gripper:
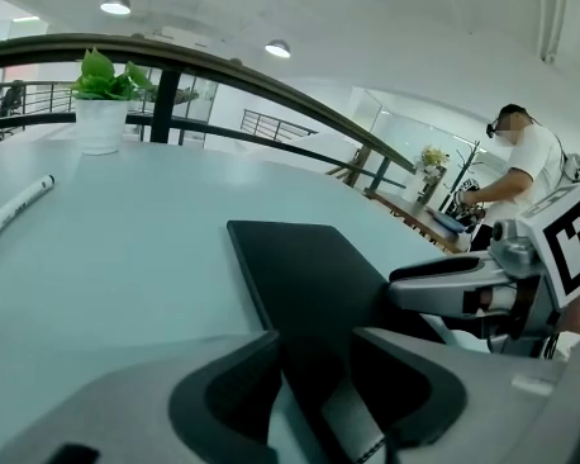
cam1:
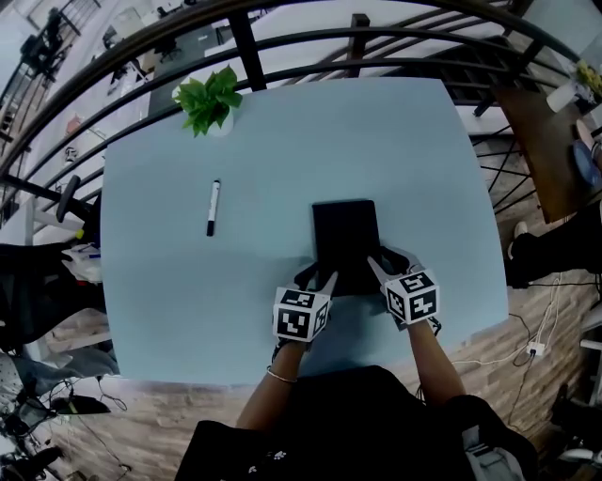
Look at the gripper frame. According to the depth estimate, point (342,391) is 9 cm from the camera.
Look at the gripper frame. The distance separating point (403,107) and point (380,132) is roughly 96 cm.
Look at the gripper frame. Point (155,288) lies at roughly 12 cm from the camera.
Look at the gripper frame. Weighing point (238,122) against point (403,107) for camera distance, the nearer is point (403,107).
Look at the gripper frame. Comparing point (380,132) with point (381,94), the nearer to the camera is point (381,94).
